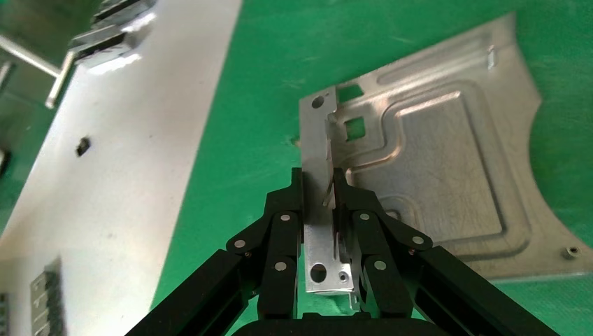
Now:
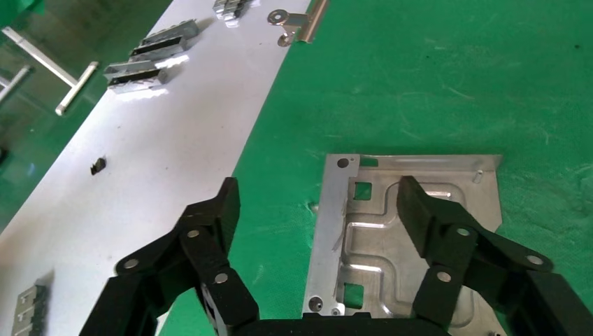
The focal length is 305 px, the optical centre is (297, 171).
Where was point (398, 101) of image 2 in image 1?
[382, 2]
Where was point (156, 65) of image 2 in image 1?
[123, 30]
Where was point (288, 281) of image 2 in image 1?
hidden
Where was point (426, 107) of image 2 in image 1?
[416, 2]
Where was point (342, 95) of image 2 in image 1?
[316, 10]
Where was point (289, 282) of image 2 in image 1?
hidden
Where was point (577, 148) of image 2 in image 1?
out of view
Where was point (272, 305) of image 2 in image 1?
hidden
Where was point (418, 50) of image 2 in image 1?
out of view
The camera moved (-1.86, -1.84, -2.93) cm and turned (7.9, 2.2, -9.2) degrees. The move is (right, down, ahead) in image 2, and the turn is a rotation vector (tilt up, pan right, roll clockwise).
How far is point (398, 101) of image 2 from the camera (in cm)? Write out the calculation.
In image 1: (382, 2)
Lens distortion: small
Corrected for the turn = (382, 2) rotated by (-7.9, -2.2, 9.2) degrees = (386, 68)
Shift in y = 68 − 101 = -33 px
Pixels from centre = 68 − 171 = -103 px
Depth = (focal length × move down − pixels from centre × move ahead) / shift = (305 × (-1.84) − (-103) × (-2.93)) / (-33) = (-561.2 − 301.79) / (-33) = -862.99 / (-33) = 26.2 cm
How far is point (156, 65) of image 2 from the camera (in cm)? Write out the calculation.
In image 1: (123, 30)
Lens distortion: small
Corrected for the turn = (123, 30) rotated by (-7.9, -2.2, 9.2) degrees = (139, 50)
Shift in x = 139 − 156 = -17 px
Pixels from centre = 139 − 297 = -158 px
Depth = (focal length × move right − pixels from centre × move ahead) / shift = (305 × (-1.86) − (-158) × (-2.93)) / (-17) = (-567.3 − 462.94) / (-17) = -1030.24 / (-17) = 60.6 cm
